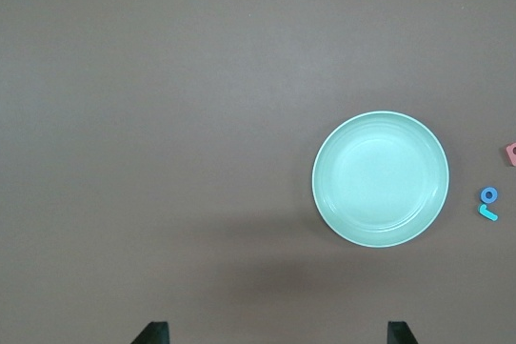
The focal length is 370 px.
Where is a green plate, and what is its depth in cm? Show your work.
Location: (381, 176)
Endpoints: (332, 228), (429, 130)
Size in the image = √((429 − 332)² + (228 − 130)²) = 138 px
Actual size ≈ 19.6 cm
Distance from the camera = focal length × actual size ÷ size in the image = 370 × 19.6 ÷ 138 = 52.6 cm
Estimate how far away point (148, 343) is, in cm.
13.0
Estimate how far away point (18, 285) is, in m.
0.575
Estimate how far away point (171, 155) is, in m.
0.547
